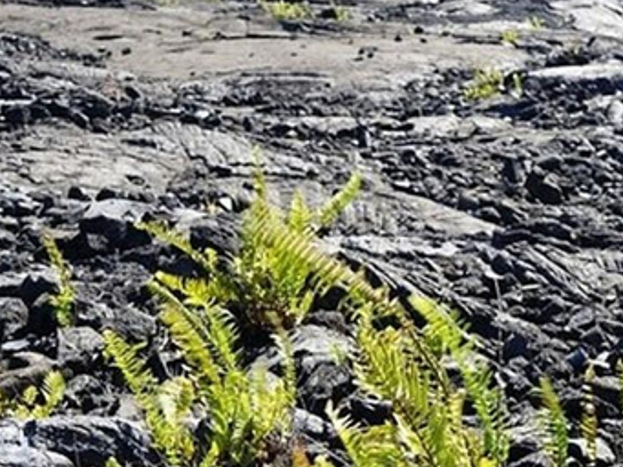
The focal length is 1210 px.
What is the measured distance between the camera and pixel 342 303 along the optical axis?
188 inches

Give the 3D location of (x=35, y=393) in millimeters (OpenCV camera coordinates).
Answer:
(-907, 525, 3955)

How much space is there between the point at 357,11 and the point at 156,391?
15388 mm

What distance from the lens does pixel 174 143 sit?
27.6ft

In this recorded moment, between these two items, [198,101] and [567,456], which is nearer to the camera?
[567,456]

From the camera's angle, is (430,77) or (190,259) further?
(430,77)

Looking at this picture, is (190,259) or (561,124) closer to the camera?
(190,259)

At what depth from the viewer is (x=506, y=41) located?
1512 cm

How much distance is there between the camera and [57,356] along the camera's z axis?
4416mm

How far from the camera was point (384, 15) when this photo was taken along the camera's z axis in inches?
723

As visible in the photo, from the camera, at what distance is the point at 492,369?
4.40m

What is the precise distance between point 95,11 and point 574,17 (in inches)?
288

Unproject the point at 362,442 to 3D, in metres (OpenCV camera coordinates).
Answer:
(0.12, 0.47, 2.71)

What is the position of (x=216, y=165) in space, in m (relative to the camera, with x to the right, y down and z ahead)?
(-0.62, -0.44, 7.97)

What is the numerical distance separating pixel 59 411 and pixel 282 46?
10902mm

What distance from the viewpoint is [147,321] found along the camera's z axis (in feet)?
15.8

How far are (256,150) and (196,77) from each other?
468 centimetres

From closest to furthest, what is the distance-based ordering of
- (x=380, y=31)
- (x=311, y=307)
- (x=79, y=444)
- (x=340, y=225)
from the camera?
1. (x=79, y=444)
2. (x=311, y=307)
3. (x=340, y=225)
4. (x=380, y=31)

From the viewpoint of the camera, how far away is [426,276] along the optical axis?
5.39 metres

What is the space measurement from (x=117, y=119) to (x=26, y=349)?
467 cm

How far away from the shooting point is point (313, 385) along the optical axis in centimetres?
404

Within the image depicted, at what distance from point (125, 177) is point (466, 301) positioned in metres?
3.06

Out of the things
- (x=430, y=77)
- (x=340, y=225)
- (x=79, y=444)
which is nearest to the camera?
(x=79, y=444)
